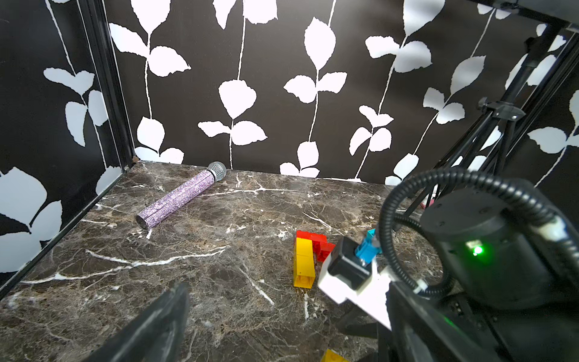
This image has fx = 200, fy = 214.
Q: Is pixel x=329, y=140 more in the foreground than pixel x=246, y=306? Answer yes or no.
A: No
Q: Of pixel x=501, y=67 and pixel x=223, y=14, which lies nearer to the camera?
A: Pixel x=223, y=14
Q: Camera-to-pixel x=454, y=34 range? [millimetres]
A: 532 mm
Q: How distant is pixel x=246, y=306 from pixel x=182, y=255? [millimetres]
A: 144 mm
Q: What's the depth to pixel x=182, y=255? [millimetres]
A: 362 mm
Q: What distance separates pixel x=220, y=96 from the camera? [millimetres]
A: 552 mm
Q: Can you measure pixel x=329, y=140 to pixel x=454, y=34? [millimetres]
A: 404 mm
Q: Next, the distance between pixel x=223, y=14 and pixel x=220, y=96. [millimetres]
A: 173 mm
